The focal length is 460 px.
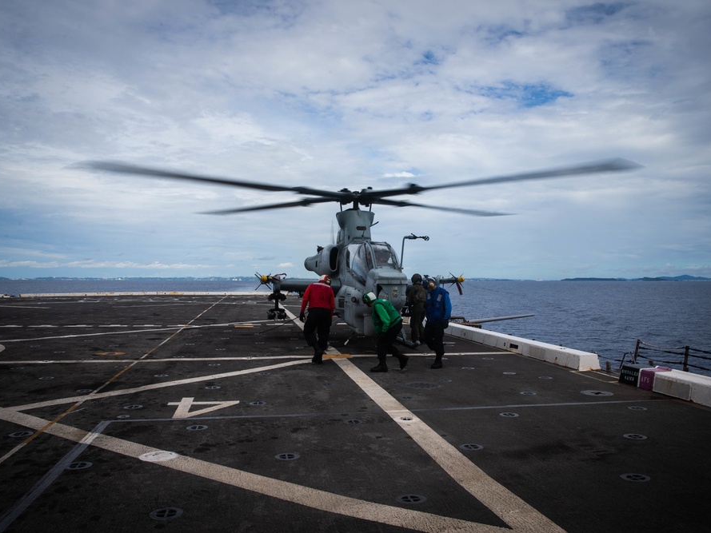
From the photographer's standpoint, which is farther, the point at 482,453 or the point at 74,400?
the point at 74,400

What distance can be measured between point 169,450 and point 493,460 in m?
3.88

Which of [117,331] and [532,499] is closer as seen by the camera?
[532,499]

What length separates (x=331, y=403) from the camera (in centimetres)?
792

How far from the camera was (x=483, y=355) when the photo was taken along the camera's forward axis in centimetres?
1277

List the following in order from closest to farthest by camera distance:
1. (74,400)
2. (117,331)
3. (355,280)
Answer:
1. (74,400)
2. (355,280)
3. (117,331)

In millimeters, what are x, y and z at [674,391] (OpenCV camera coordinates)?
(5732, 2247, 8195)

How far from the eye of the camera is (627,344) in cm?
4319

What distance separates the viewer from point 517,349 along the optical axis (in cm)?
1325

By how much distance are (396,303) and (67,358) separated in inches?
333

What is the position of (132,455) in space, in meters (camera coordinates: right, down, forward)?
(-2.60, 2.21, 5.45)

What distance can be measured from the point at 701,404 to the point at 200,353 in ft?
37.1

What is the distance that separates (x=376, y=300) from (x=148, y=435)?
6.03 meters

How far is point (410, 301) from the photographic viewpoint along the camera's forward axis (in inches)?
543

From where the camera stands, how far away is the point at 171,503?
4.35 meters

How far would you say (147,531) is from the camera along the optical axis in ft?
12.7

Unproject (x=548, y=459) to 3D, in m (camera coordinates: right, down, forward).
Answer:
(2.26, 2.27, 5.38)

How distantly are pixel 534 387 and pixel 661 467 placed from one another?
3951 mm

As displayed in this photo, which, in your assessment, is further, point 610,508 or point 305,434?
point 305,434

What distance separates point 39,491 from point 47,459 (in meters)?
0.90

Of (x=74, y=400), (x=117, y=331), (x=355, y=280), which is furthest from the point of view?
(x=117, y=331)

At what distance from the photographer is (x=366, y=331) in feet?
41.7

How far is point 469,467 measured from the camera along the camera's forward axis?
5190 mm
